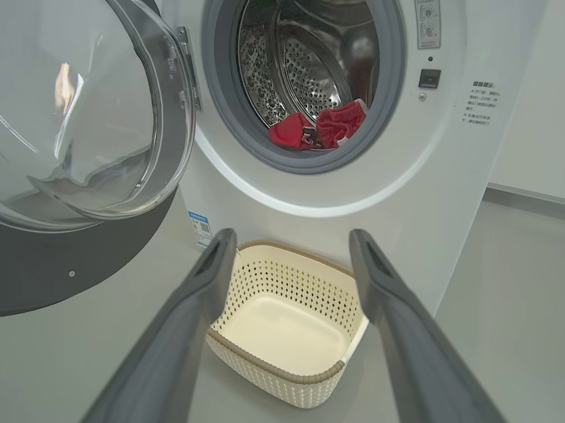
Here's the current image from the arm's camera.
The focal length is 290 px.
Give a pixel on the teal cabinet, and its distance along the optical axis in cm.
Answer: There isn't a teal cabinet in this view.
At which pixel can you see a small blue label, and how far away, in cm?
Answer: (198,226), 67.1 centimetres
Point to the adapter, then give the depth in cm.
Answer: I can't tell, because I don't see any adapter.
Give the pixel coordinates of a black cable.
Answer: I can't answer that: there isn't a black cable in the photo.
